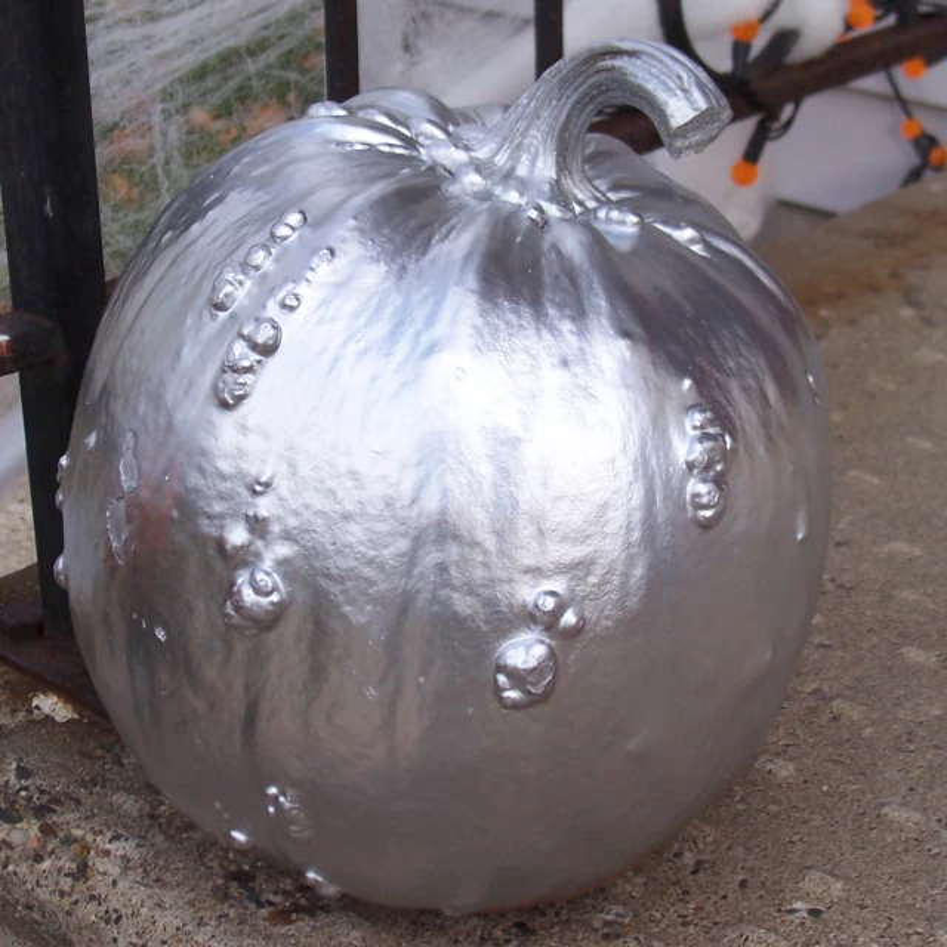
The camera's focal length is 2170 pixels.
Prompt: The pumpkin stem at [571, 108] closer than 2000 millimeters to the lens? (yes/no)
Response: Yes

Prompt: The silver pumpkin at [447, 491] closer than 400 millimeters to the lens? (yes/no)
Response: No

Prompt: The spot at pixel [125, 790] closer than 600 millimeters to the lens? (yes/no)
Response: No

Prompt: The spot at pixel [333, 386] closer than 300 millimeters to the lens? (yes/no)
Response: No

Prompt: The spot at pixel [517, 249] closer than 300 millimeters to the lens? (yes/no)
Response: No

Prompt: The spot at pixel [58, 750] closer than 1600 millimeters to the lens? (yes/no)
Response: Yes

